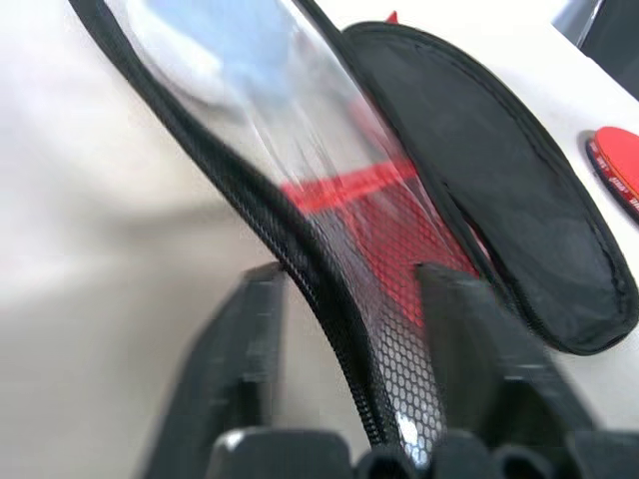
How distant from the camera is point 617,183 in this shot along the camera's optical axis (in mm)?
331

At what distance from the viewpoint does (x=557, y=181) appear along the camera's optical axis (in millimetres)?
297

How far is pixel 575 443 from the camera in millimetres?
58

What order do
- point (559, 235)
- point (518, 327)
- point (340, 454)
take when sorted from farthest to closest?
point (559, 235) → point (518, 327) → point (340, 454)

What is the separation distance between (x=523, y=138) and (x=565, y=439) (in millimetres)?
296

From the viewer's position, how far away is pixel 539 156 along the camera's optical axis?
0.304 meters

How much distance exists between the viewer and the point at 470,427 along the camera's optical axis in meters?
0.086

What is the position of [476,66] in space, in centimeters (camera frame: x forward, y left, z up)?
(32.0, -12.9, 14.4)

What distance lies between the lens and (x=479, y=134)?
0.946 feet

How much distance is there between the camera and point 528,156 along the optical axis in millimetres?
299

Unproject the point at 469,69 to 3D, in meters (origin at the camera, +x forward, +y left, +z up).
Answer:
(0.317, -0.122, 0.140)

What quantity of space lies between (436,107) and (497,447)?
0.812ft

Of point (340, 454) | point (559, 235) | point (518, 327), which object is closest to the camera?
point (340, 454)

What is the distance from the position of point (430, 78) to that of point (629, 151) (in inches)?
8.67

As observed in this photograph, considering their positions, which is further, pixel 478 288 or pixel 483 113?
pixel 483 113

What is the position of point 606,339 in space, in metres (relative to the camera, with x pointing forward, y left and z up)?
(0.237, -0.175, -0.061)

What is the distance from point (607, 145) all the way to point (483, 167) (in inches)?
7.00

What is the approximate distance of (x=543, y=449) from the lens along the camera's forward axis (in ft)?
0.235

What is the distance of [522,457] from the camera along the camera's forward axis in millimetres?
63

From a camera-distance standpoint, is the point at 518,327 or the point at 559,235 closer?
the point at 518,327

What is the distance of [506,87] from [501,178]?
100 mm

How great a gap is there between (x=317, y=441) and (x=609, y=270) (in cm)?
29.4

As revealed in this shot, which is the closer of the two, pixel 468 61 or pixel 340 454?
pixel 340 454
